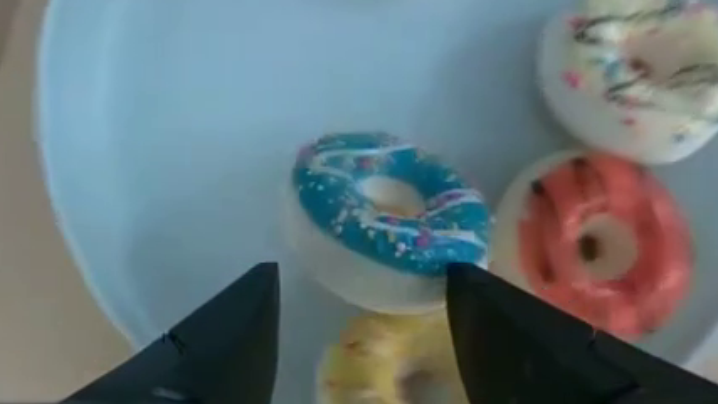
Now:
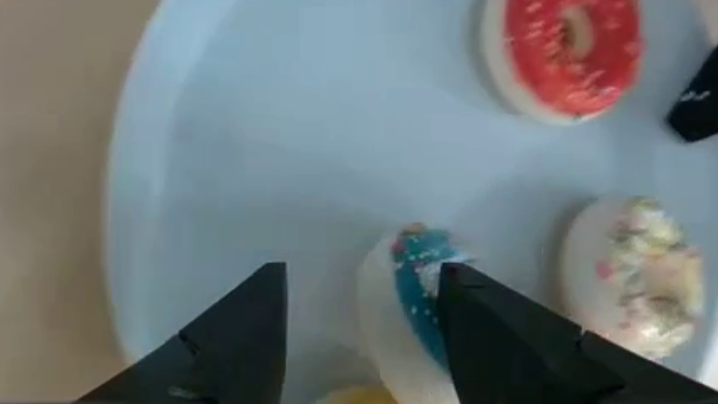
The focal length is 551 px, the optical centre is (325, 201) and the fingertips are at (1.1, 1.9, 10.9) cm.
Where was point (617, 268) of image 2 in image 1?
[588, 66]
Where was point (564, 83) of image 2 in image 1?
out of view
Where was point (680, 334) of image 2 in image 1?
[716, 101]
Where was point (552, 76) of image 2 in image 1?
out of view
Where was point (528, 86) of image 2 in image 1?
out of view
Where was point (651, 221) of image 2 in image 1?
[618, 1]
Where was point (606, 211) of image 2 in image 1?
[558, 19]
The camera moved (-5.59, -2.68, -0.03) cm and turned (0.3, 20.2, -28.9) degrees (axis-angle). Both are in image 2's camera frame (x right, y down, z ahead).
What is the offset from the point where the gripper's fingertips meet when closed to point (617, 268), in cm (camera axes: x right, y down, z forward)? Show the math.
Match in image 1: (588, 66)
Lens distortion: small
Corrected for the turn = (588, 66) rotated by (-0.3, -20.2, 28.9) degrees = (410, 167)
Parallax in x = 410 - 617 = -207 px
Pixels from centre = 410 - 325 = 85 px
Depth = (focal length * move right - pixels from centre * move ahead) / parallax = (551 * (-5.59) - 85 * (-0.03)) / (-207) = (-3080.09 - (-2.55)) / (-207) = -3077.54 / (-207) = 14.9 cm
Right of the camera = (x - centre x) * depth / focal length = (617 - 325) * 14.9 / 551 = 7.9 cm
Down from the camera = (y - centre y) * depth / focal length = (268 - 201) * 14.9 / 551 = 1.8 cm
From the fingertips = (right, down, depth) - fingertips = (7.9, 1.8, 14.9) - (1.1, 1.9, 10.9) = (6.8, -0.1, 4.0) cm
Is that point where the fingertips would close? no
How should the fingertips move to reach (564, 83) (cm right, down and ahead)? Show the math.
Match in image 1: out of view, so can't triangulate
Depth by eye: about 14.6 cm
Right of the camera = (x - centre x) * depth / focal length = (564 - 325) * 14.6 / 551 = 6.3 cm
Down from the camera = (y - centre y) * depth / focal length = (83 - 201) * 14.6 / 551 = -3.1 cm
From the fingertips = (right, down, depth) - fingertips = (6.3, -3.1, 14.6) - (1.1, 1.9, 10.9) = (5.2, -5.0, 3.7) cm
Is that point where the fingertips would close? no
